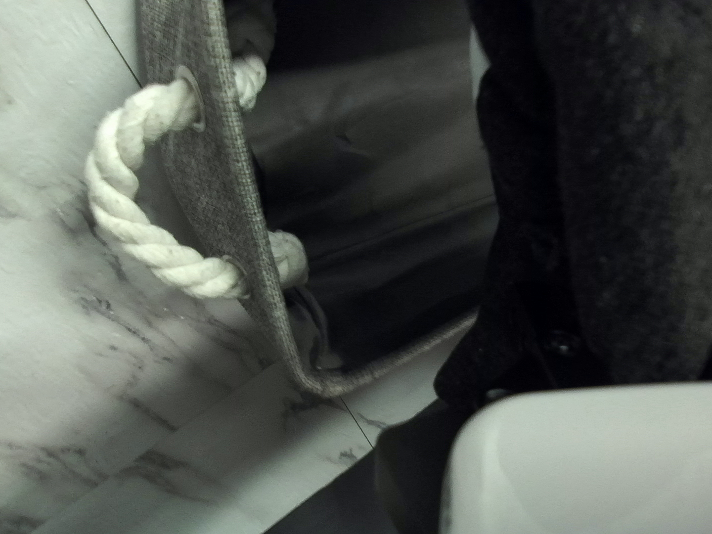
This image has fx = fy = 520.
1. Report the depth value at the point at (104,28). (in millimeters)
245 millimeters
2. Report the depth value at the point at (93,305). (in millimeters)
297 millimeters
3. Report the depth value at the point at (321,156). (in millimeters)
321 millimeters
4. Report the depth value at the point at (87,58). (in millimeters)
247 millimeters
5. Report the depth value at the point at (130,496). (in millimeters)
368 millimeters
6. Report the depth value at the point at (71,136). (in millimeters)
257 millimeters
